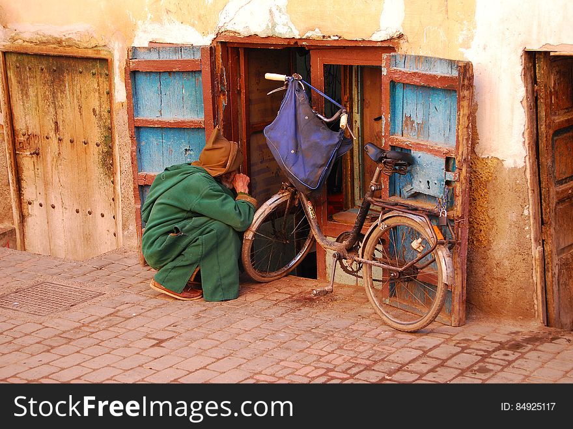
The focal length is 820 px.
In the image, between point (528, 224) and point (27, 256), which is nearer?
point (528, 224)

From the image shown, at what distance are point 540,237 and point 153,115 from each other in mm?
3573

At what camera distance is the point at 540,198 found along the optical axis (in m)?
6.10

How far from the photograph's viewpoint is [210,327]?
6316mm

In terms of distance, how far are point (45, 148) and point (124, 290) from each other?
2591 mm

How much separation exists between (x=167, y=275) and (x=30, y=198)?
312 cm

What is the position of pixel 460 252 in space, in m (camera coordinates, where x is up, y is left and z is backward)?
(-0.27, -1.26, -5.97)

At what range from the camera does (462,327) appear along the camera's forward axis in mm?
6184

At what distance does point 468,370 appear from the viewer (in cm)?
543

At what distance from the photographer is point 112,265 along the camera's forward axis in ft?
26.3

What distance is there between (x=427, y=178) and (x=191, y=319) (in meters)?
2.14

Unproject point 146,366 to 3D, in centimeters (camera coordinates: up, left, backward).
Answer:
(-104, 95, -559)

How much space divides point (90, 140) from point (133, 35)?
1343mm

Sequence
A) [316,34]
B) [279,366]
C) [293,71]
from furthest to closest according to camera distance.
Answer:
[293,71], [316,34], [279,366]

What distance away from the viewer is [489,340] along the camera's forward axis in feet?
19.4

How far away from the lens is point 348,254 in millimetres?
6684

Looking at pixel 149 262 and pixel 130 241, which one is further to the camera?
pixel 130 241

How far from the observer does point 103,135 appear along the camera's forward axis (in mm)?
8625

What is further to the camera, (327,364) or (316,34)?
(316,34)

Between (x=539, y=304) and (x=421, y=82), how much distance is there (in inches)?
73.7

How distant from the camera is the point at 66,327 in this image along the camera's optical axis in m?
6.41

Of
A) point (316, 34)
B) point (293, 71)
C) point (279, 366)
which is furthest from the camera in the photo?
point (293, 71)

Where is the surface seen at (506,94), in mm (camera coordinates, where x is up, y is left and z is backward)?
(872, -1591, -5949)
